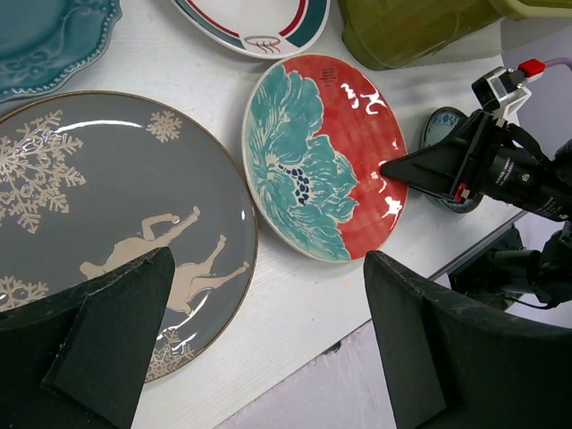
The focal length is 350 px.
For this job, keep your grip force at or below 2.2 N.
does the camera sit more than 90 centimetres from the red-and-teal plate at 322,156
no
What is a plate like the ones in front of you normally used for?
It is normally used for serving or holding food.
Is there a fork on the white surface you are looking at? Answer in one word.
No
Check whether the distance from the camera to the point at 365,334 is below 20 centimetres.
no
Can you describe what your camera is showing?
Several decorated plates lie on a white surface near a green container, with a black gripper at the right touching the edge of a red plate with a teal flower.
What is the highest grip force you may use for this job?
The highest grip force I may use is 2.2 N.
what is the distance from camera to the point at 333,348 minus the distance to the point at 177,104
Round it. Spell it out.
seven centimetres
